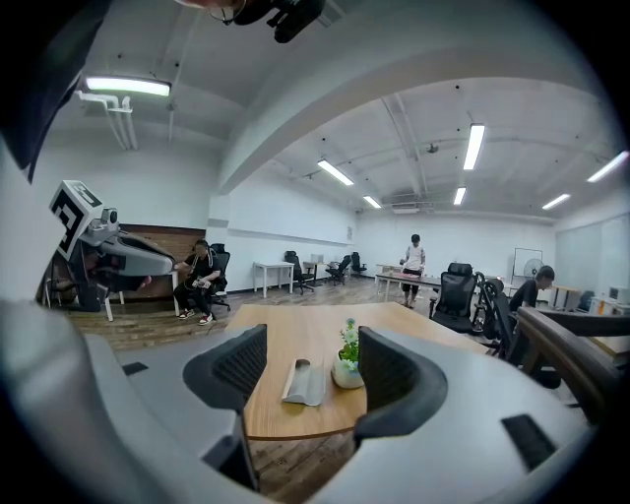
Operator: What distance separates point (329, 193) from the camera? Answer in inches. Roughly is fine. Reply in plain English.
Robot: From the lens, point (329, 193) is about 183 inches away.
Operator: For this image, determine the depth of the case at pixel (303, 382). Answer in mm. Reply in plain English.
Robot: In camera coordinates, the case at pixel (303, 382) has a depth of 371 millimeters.
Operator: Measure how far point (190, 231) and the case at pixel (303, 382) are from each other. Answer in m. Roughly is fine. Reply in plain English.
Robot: Measured point to point, point (190, 231) and the case at pixel (303, 382) are 3.07 meters apart.
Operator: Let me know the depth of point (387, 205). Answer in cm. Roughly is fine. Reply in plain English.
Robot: The range from the camera to point (387, 205) is 459 centimeters.
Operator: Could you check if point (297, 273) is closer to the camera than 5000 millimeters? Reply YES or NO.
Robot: YES.
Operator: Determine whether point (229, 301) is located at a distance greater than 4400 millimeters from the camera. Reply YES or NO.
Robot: NO.
